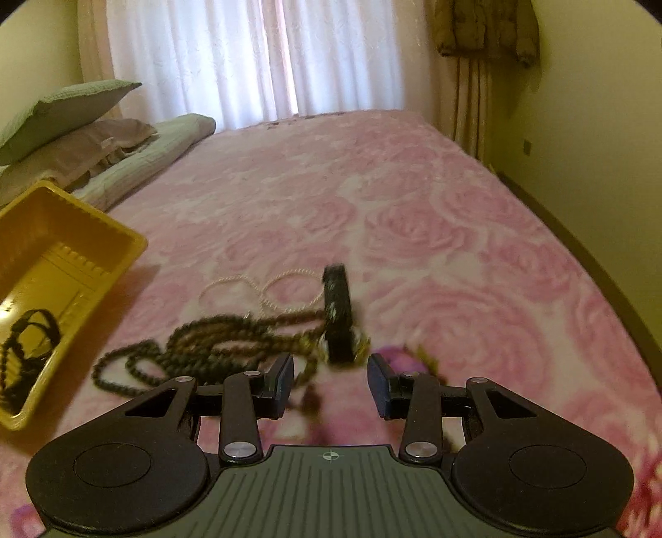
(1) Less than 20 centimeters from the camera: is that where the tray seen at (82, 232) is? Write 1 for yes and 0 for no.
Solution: 0
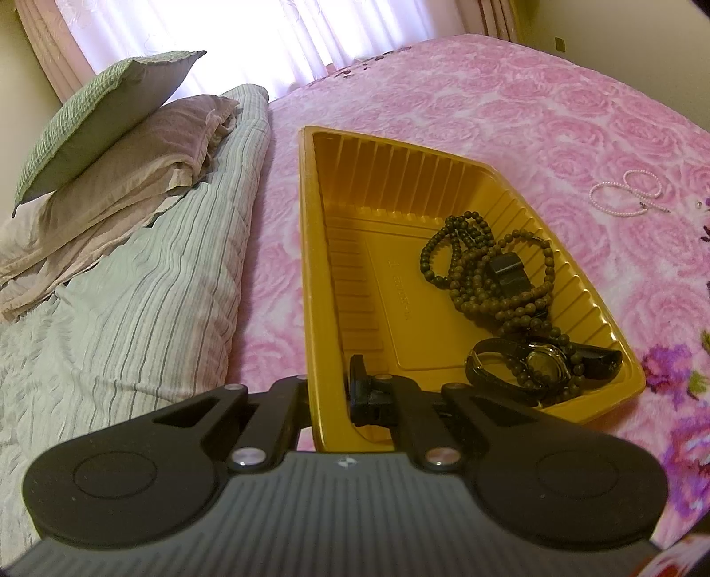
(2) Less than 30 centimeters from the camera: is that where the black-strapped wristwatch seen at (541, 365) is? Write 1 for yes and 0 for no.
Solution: 1
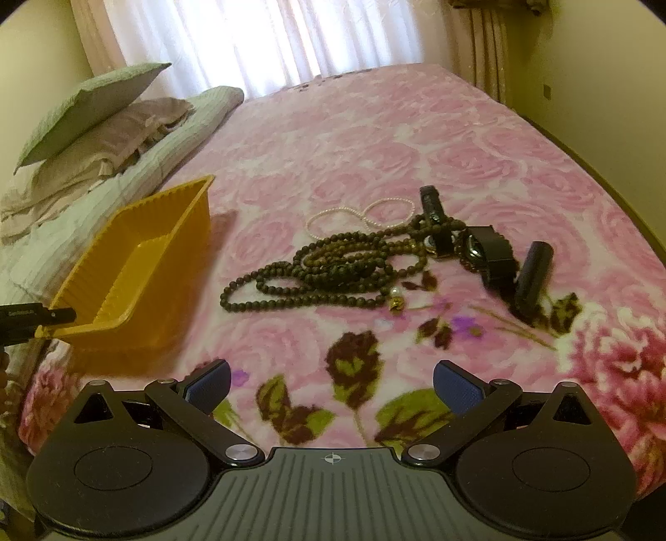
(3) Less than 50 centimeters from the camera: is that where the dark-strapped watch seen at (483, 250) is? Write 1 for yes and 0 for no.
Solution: 1
